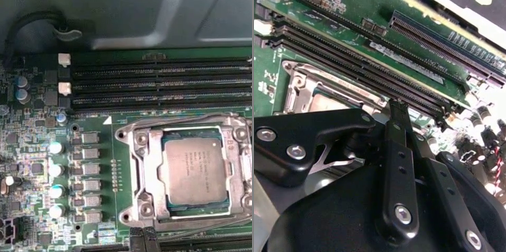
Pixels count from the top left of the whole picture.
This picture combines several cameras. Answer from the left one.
The camera sees the cpu cover at (x=245, y=169) at a depth of 18.3 centimeters.
The scene depth at the green motherboard at (x=28, y=169) is 18.1 centimeters.
Judging by eye, the spot at (x=155, y=202) is 17.4 centimeters from the camera.
